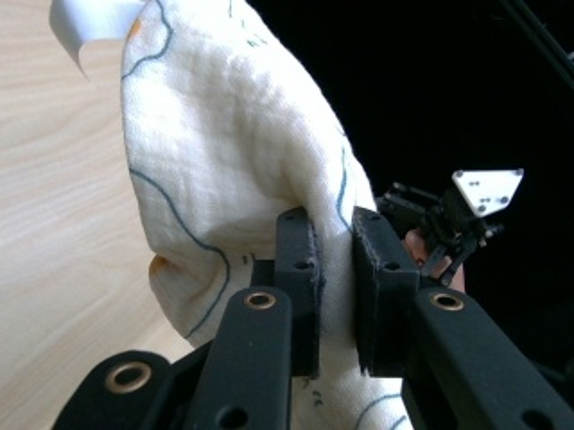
Where in the image do you see the cloth, and how far from the camera (in inches)?
Answer:
228,162, 5 in
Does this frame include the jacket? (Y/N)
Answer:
N
Which is further off, the spot at 305,323 or the spot at 63,169?
Answer:
spot at 63,169
Next, the distance between the spot at 456,335 and the spot at 241,58. [inches]
Answer:
3
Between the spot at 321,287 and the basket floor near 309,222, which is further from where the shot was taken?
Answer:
basket floor not found
